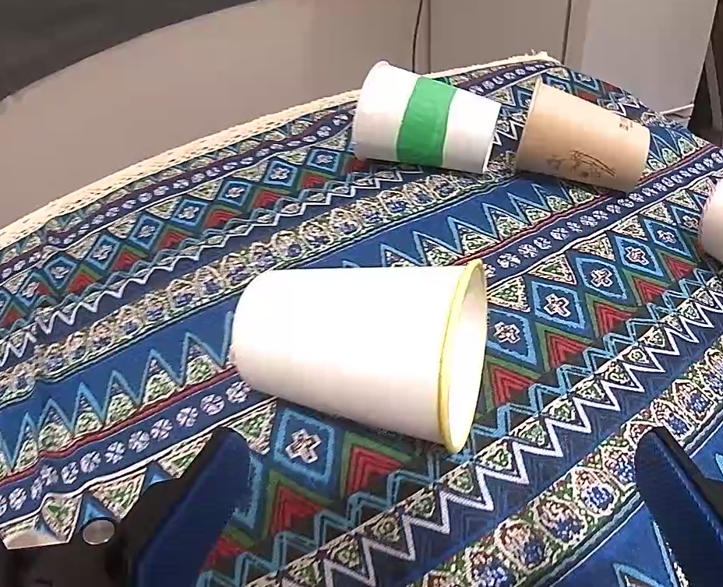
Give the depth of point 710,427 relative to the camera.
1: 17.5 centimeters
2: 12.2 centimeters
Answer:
1
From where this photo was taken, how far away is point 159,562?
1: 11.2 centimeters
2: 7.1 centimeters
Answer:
2
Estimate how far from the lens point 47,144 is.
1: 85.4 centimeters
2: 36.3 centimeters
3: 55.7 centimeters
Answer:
1
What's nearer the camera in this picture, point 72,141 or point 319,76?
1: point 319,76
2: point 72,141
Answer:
2
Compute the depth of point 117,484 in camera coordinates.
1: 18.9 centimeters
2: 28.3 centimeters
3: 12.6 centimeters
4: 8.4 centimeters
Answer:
1
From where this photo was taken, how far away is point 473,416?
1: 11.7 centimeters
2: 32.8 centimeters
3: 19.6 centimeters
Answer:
3
